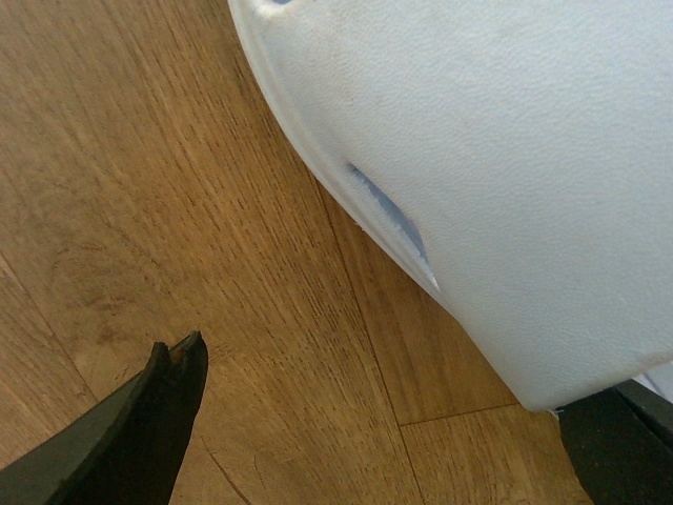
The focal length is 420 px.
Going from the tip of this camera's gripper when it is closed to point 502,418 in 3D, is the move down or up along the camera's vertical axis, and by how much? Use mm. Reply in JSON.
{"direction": "down", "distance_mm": 31}

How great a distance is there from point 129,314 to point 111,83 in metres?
0.07

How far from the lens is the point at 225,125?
4.38 inches

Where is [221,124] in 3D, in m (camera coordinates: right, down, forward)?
(-0.031, -0.036, 0.111)

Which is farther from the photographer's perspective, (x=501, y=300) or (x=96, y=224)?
(x=96, y=224)

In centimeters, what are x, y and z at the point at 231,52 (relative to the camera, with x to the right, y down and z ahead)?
(-2.6, -5.2, 10.5)

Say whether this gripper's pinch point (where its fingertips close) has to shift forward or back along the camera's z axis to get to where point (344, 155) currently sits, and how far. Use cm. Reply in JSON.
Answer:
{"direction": "back", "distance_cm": 2.6}

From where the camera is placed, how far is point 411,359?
0.435 feet

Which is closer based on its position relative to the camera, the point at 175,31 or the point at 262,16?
the point at 262,16

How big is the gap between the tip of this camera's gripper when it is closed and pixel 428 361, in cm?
3.8

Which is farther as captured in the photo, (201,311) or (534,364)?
(201,311)

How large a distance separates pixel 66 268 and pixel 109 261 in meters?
0.01

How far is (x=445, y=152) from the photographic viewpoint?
63mm

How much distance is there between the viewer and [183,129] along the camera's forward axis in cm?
11.3

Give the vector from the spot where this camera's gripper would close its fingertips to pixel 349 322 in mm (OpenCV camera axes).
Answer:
(-5, -2, 28)

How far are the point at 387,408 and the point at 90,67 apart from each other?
13.3 centimetres

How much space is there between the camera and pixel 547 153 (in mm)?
58

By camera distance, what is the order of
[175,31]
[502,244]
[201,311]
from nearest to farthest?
1. [502,244]
2. [175,31]
3. [201,311]

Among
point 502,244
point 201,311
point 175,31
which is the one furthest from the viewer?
point 201,311

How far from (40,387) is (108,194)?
0.08 meters

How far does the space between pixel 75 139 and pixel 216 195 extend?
0.138ft

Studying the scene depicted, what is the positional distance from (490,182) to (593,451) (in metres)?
0.06

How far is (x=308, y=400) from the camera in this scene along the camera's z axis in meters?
0.14

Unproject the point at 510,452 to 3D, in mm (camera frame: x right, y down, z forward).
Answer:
(60, 67, 143)

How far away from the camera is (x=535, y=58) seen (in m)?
0.06

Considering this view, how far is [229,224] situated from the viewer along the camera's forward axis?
12.2 centimetres

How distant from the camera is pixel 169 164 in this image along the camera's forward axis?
11.6 centimetres
